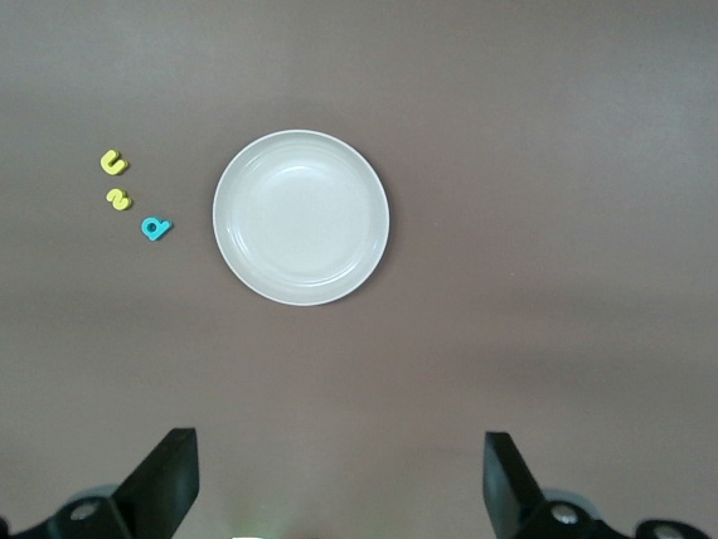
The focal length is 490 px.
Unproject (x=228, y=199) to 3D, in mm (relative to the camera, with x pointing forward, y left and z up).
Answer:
(559, 148, 80)

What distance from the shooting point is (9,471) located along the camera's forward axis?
68.4cm

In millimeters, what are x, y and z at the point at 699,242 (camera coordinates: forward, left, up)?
(551, -399, 32)

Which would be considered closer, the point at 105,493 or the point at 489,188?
the point at 489,188

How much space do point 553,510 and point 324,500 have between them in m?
0.624

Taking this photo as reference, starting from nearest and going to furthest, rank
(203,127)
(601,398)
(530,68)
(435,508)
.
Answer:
1. (530,68)
2. (203,127)
3. (601,398)
4. (435,508)

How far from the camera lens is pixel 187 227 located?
58.7 cm

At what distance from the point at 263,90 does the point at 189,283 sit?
24.7 cm

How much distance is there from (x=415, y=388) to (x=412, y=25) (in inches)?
16.72

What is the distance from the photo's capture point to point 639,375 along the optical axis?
0.593 m

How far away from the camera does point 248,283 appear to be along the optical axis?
1.894 ft

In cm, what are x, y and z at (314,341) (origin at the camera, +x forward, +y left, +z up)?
(61.1, 5.5, -9.0)

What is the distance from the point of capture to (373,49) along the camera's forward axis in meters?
0.526

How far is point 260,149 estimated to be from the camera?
1.778 feet

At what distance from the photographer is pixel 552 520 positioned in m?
0.101

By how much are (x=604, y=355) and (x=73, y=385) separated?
679 mm

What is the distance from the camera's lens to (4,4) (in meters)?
0.540

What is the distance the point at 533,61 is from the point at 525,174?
0.122m

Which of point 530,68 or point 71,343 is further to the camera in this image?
point 71,343

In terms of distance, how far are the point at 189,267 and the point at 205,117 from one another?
178 mm

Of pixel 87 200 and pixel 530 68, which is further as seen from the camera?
pixel 87 200

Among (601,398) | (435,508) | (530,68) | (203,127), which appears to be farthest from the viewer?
(435,508)

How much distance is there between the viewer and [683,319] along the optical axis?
1.880 feet
